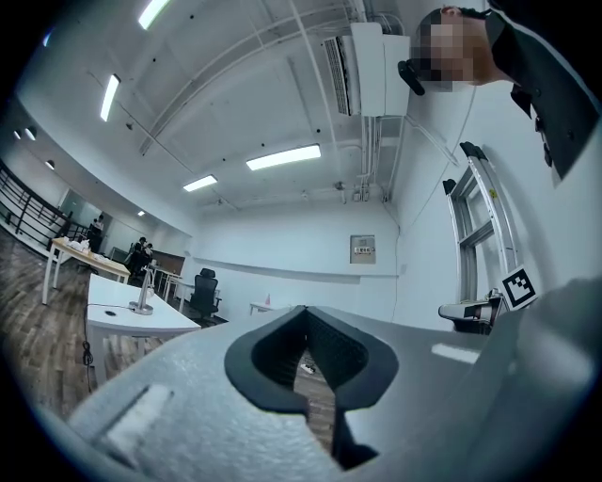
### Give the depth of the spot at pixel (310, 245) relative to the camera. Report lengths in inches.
111.4 inches, roughly.

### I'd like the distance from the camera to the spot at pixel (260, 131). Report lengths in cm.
Around 205.7 centimeters.

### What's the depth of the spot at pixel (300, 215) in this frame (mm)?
Roughly 3187 millimeters from the viewpoint.

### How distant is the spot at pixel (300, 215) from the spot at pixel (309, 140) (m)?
approx 1.561 meters

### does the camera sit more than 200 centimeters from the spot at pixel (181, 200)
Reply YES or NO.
YES.

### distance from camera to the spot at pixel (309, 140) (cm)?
Depth: 211.8 centimeters.

